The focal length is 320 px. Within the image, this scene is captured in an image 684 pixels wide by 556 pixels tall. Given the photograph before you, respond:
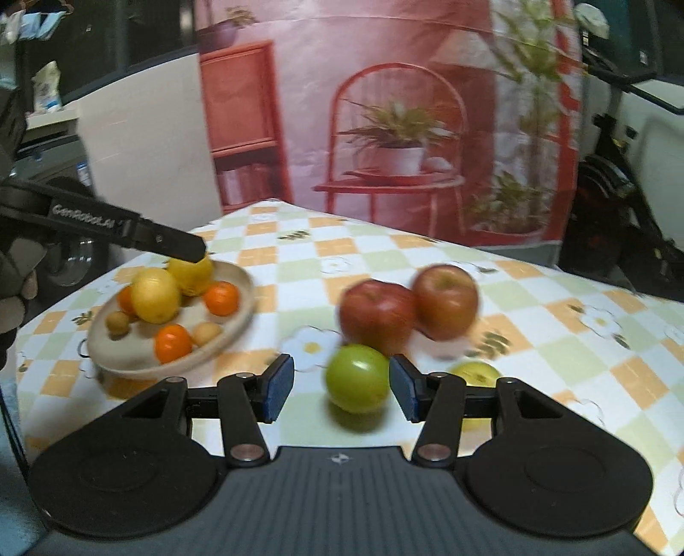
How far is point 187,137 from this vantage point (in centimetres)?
99.3

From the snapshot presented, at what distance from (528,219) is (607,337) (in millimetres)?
900

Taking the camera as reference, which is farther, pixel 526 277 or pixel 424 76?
pixel 424 76

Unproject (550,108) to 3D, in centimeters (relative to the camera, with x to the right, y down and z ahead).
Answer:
(70.7, -58.2, 77.8)

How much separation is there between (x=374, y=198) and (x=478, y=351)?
722 millimetres

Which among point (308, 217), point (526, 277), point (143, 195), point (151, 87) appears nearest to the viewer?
point (526, 277)

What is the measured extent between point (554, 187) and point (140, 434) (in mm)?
1247

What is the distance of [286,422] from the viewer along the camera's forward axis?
203 mm

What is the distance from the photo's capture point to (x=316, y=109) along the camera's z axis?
2.465 ft

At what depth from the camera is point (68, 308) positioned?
1.124 ft

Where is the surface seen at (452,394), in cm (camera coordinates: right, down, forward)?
(3.2, 3.2, 8.4)

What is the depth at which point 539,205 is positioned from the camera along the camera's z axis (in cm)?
95.7

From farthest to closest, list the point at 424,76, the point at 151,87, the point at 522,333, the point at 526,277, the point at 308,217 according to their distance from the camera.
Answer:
the point at 151,87 → the point at 424,76 → the point at 308,217 → the point at 526,277 → the point at 522,333

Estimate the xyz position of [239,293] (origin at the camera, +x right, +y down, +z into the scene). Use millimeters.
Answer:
(-105, 12, 323)

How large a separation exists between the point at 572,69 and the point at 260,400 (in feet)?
4.204

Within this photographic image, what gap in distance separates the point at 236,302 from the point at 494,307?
258 mm

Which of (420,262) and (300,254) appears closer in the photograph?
(420,262)

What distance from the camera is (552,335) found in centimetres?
24.9

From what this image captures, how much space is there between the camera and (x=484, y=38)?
2.168 feet

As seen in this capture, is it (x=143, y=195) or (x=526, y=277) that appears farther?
(x=143, y=195)

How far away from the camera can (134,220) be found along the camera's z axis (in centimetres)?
13.7

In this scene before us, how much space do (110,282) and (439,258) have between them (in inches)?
19.04

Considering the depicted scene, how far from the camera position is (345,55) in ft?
2.233
